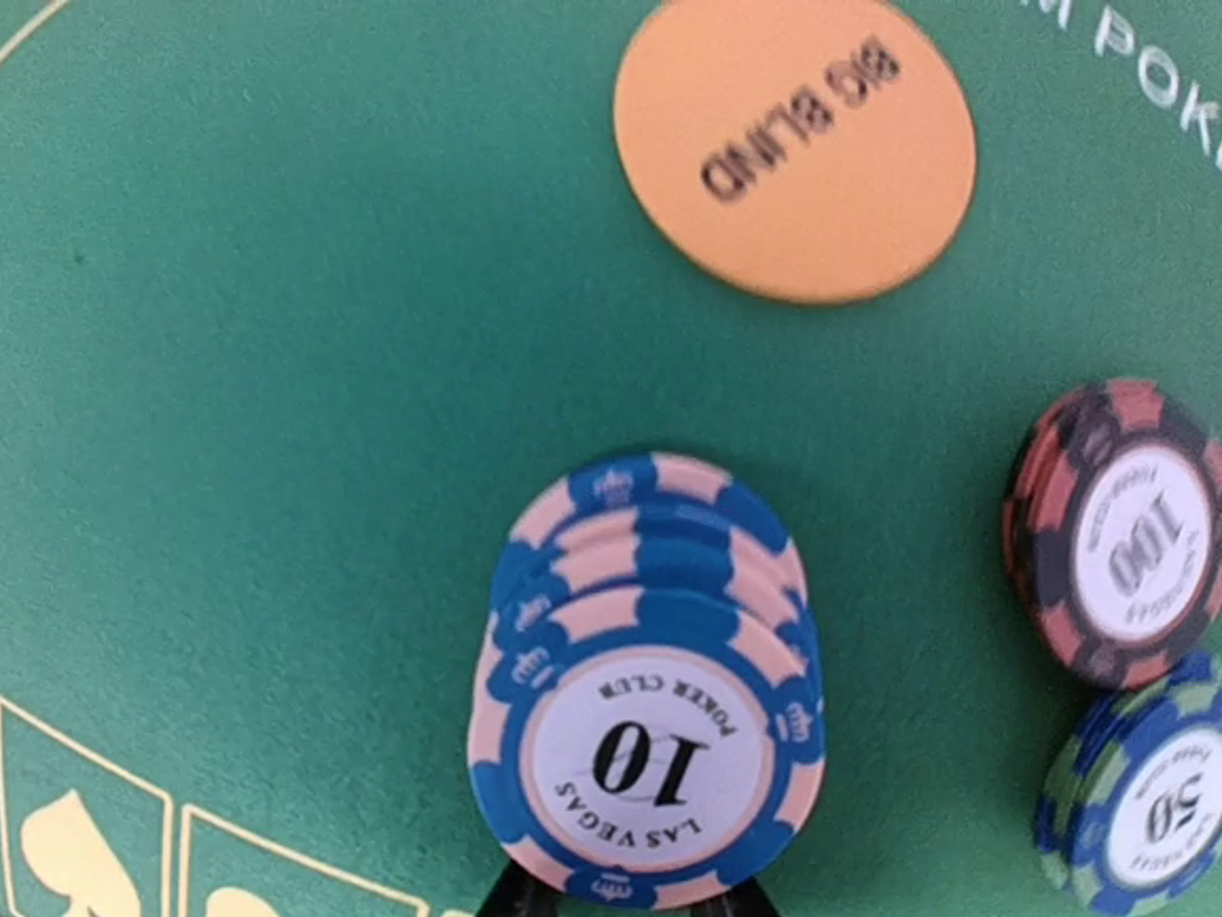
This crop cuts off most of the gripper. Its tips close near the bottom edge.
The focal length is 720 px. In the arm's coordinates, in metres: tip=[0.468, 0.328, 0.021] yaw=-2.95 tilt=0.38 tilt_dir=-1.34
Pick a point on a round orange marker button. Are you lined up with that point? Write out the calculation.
Round orange marker button: pixel (799, 132)
Spot straight below the gripper: (626, 880)
Gap right in the image ≈ 0.025 m
Gap up in the image ≈ 0.103 m
Image right, in the arm's axes = (cos(yaw), sin(yaw)) = (cos(-2.95), sin(-2.95)) = (-0.982, -0.190)
Image up, in the arm's axes = (-sin(yaw), cos(yaw)) = (0.190, -0.982)
Move = gap right * image right + gap up * image up = 0.025 * (-0.982, -0.190) + 0.103 * (0.190, -0.982) = (-0.005, -0.106) m
Target = tip + move = (0.468, 0.328) + (-0.005, -0.106) = (0.463, 0.222) m
Distance to move = sqrt((-0.005)^2 + (-0.106)^2) = 0.106 m
Lined up (within 0.02 m)? 0.106 >= 0.02, so no
